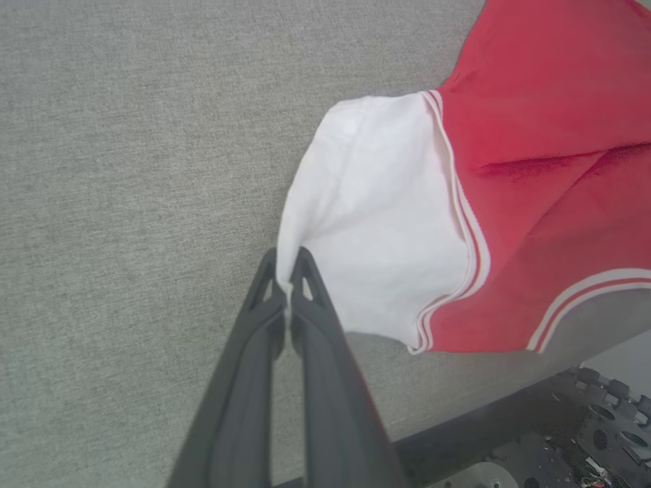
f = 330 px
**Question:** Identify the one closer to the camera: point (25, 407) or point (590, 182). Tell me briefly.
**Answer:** Between point (25, 407) and point (590, 182), the one that comes first in depth is point (25, 407).

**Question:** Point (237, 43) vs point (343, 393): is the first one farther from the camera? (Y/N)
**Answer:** Y

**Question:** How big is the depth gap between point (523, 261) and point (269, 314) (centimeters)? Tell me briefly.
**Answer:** Behind point (269, 314), at a greater camera distance, sits point (523, 261), by 14.4 cm.

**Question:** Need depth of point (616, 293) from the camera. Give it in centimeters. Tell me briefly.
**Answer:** The camera is separated from point (616, 293) by 25.6 cm.

